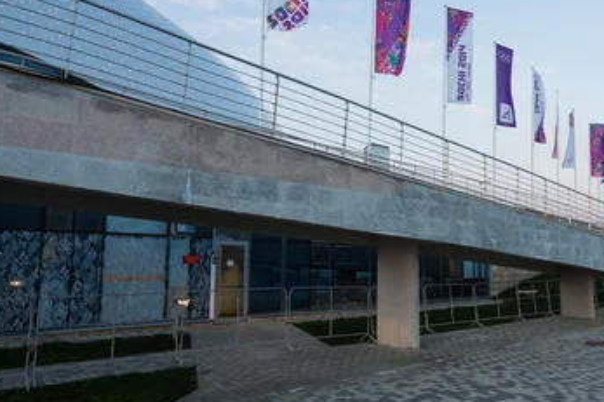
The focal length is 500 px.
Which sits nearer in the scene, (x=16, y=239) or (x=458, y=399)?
(x=458, y=399)

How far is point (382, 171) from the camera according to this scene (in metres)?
12.6

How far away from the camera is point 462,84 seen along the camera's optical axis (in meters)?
18.0

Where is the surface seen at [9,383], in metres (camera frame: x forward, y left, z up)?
(11.77, 6.39, -4.06)

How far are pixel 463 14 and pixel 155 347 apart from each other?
52.2ft

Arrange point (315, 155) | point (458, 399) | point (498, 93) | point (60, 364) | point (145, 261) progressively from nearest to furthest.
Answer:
point (458, 399)
point (315, 155)
point (60, 364)
point (498, 93)
point (145, 261)

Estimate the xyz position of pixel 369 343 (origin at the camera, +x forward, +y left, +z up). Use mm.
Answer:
(16269, -2298, -4743)

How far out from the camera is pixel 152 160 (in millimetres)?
9328

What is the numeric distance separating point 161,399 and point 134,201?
154 inches

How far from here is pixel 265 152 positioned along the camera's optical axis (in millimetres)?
10716

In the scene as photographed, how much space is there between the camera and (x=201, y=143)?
32.4ft

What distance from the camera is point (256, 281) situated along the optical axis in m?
25.6

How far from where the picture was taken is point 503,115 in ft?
62.5

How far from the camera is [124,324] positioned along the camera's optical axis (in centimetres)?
2105

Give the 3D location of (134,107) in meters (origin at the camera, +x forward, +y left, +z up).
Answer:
(9.21, 2.89, 1.65)

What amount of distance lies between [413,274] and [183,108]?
28.8 ft

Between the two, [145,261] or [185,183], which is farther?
[145,261]

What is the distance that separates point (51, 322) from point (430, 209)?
15248mm

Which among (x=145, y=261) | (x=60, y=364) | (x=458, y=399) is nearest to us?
(x=458, y=399)

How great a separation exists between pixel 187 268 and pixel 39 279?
18.8 feet

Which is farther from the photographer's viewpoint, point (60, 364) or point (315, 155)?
point (60, 364)

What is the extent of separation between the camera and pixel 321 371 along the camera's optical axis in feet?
40.7

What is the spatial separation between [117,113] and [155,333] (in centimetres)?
1336
